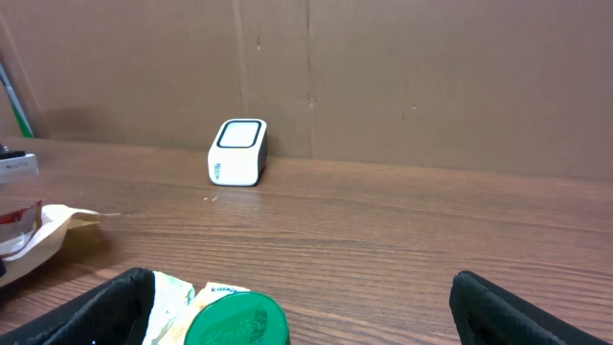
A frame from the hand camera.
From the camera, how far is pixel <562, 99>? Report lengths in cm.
approximately 49.2 cm
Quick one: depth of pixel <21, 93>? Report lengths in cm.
approximately 83.0 cm
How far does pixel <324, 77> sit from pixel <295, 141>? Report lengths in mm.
approximately 146 mm
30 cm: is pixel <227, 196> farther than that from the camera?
yes
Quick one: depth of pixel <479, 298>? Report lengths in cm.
approximately 8.0 cm
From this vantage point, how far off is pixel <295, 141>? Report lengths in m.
approximately 0.655 m
